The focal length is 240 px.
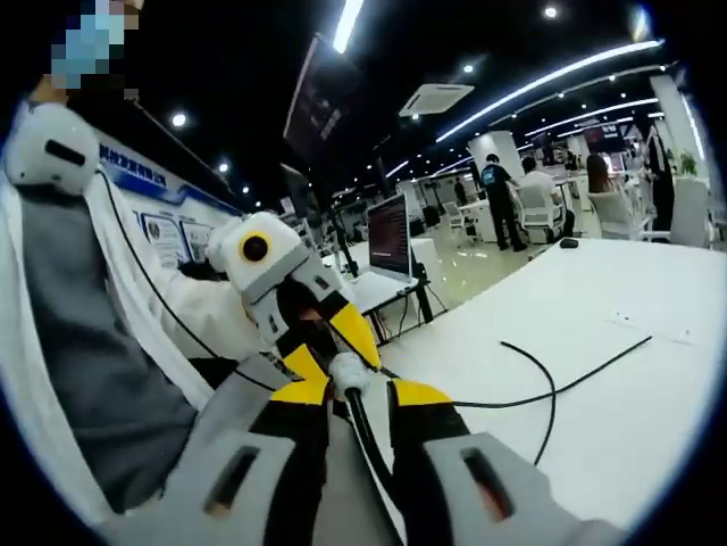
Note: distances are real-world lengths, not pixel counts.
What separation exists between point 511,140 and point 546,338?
6.551 m

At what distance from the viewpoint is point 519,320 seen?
1.675ft

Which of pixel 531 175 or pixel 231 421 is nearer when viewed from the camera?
pixel 231 421

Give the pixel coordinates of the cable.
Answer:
(553,394)

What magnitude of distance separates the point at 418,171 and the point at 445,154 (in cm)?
91.0

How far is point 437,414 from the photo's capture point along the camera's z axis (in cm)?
7.5

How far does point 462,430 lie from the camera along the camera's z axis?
2.48 inches

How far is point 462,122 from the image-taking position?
12.592ft

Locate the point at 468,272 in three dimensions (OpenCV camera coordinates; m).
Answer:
(1.388, -0.022, 2.968)

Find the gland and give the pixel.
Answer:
(347, 370)

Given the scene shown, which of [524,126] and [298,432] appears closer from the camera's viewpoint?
[298,432]

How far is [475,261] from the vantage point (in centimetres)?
327.1

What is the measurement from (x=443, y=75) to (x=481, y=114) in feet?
6.984

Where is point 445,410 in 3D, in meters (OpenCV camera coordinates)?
(0.031, 0.052, 0.077)

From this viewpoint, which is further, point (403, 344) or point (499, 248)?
point (499, 248)

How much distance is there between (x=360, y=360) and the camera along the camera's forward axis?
13.6cm

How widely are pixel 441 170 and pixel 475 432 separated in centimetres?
608.3

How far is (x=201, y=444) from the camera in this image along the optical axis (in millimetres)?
159

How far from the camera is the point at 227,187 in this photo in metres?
3.425
